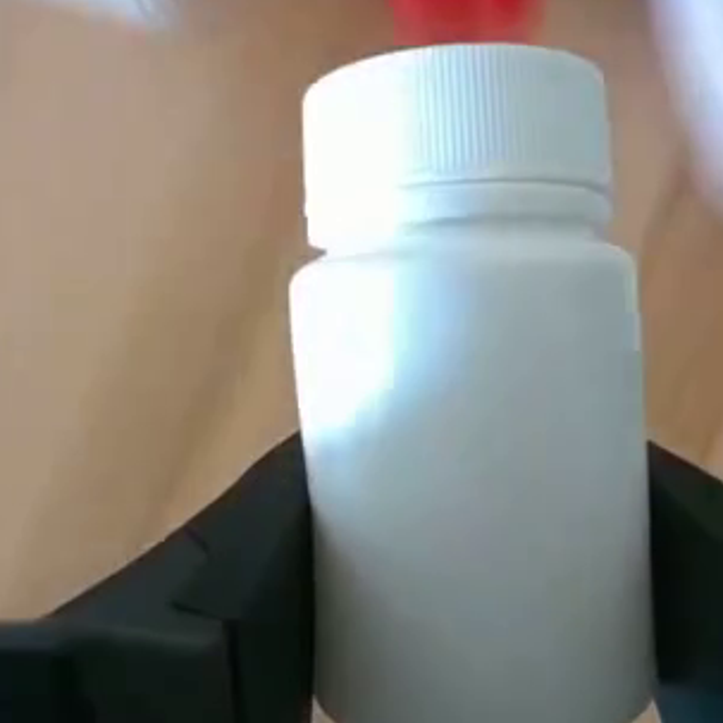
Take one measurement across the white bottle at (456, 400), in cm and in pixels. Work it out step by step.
Real span ≈ 3.6 cm
Edge pixels: (302, 409), (640, 390)
Span in pixels = √((640 − 302)² + (409 − 390)²) = 339 px
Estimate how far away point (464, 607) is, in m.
0.075
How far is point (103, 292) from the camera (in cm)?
23.1
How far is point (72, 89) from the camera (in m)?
0.232
